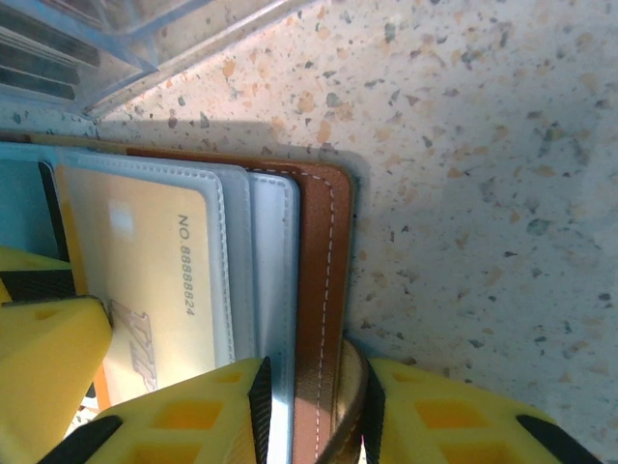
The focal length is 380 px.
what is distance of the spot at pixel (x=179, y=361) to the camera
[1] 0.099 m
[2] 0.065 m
[1]

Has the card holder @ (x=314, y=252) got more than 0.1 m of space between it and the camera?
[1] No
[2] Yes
[1]

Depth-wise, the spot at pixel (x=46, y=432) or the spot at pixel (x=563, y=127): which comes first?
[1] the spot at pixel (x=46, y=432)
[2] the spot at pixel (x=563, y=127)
[2]

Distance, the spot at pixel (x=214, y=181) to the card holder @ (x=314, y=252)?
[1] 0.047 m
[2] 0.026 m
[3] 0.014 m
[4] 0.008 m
[2]

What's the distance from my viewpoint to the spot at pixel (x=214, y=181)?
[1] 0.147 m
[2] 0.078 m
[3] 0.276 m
[2]

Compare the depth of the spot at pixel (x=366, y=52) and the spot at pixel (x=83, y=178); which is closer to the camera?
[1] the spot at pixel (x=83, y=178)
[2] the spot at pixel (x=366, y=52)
[2]

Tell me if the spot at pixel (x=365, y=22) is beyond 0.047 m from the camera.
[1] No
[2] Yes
[2]

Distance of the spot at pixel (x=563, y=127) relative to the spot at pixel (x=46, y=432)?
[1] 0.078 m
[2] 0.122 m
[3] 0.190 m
[2]

